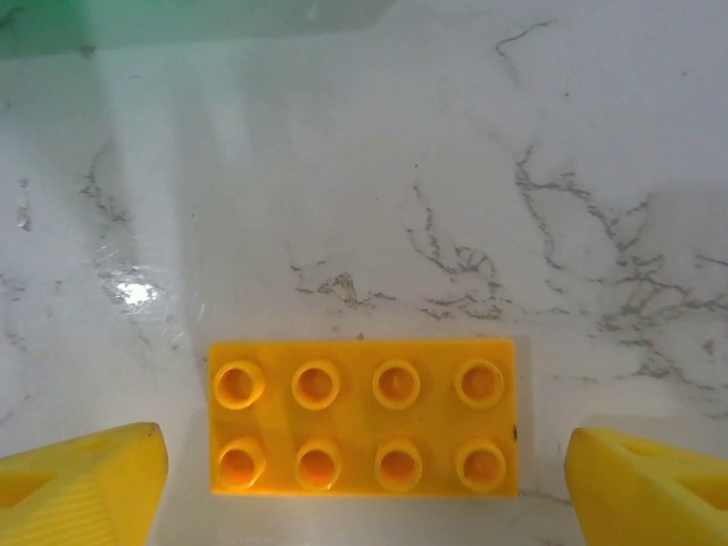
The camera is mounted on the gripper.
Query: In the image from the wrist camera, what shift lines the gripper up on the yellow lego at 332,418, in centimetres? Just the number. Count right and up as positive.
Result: (-0.7, +0.8)
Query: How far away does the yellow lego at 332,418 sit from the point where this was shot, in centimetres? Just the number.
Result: 9.0
